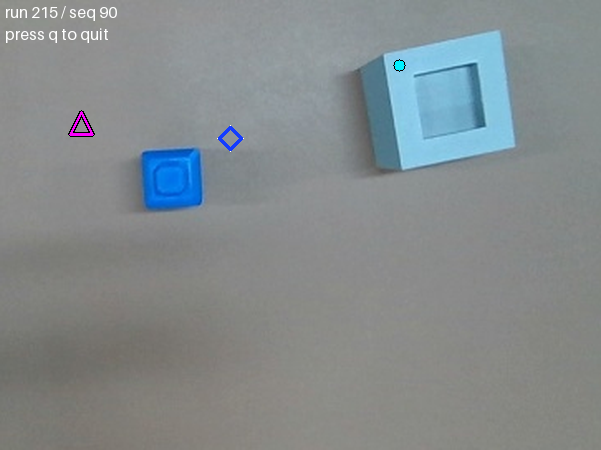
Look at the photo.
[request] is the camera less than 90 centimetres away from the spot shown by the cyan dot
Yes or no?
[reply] yes
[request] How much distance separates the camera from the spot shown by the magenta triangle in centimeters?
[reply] 54 centimetres
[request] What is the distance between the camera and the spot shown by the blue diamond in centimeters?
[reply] 56 centimetres
